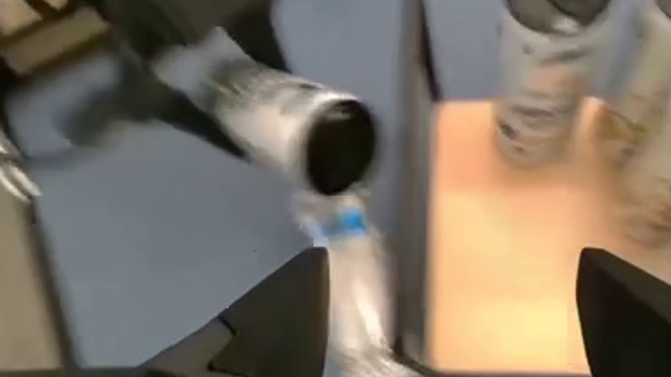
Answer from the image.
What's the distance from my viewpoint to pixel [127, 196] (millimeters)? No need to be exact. 529
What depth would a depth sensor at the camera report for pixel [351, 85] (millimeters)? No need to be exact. 509
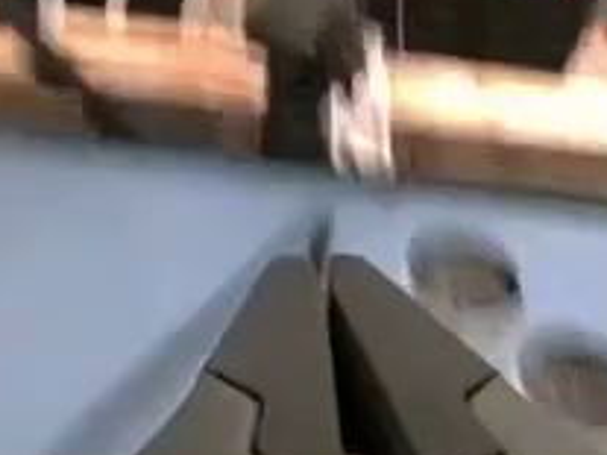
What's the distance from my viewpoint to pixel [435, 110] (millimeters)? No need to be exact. 883
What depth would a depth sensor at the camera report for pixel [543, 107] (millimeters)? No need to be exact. 916
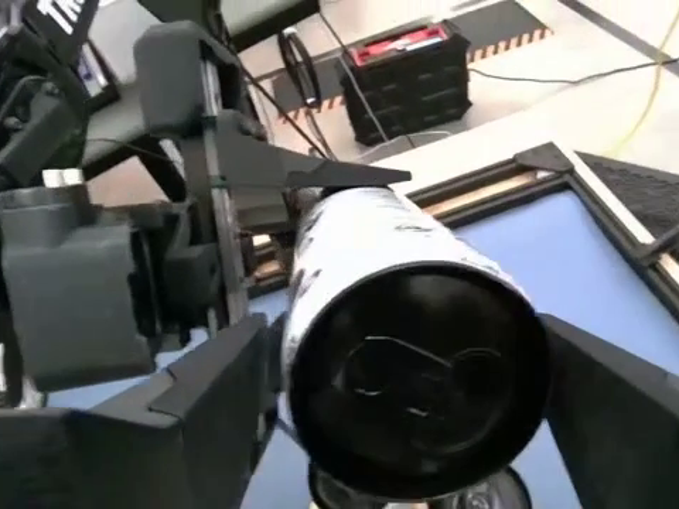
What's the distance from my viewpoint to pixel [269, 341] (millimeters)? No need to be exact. 102
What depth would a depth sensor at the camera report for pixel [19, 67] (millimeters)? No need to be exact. 214
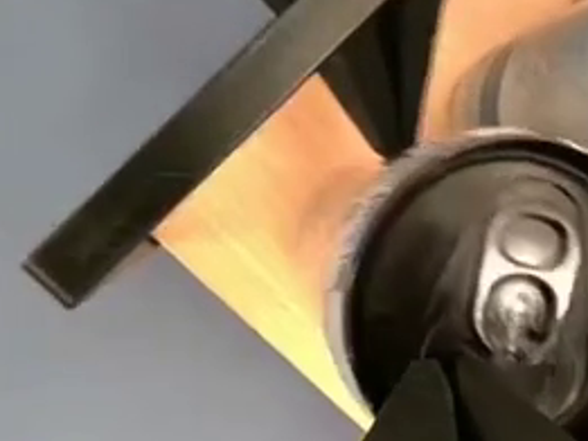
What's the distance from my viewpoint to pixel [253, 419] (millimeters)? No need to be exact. 294
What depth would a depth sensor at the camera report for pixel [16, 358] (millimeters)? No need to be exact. 287
